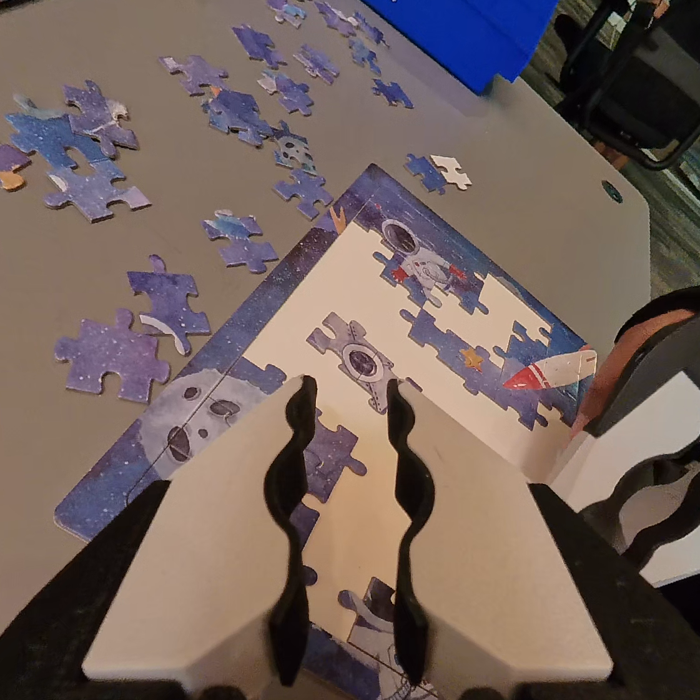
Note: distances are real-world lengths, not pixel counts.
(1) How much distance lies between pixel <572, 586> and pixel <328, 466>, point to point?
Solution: Roughly 0.146 metres in a straight line.
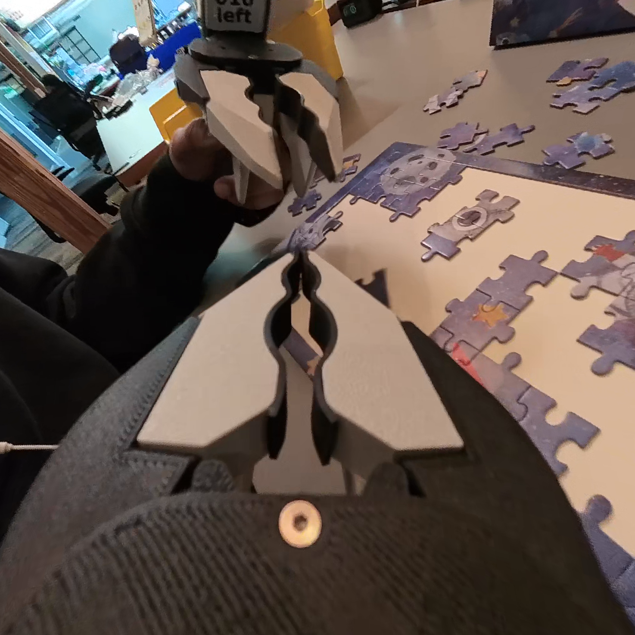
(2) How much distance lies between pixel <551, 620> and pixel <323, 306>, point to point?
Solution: Roughly 0.072 metres in a straight line.
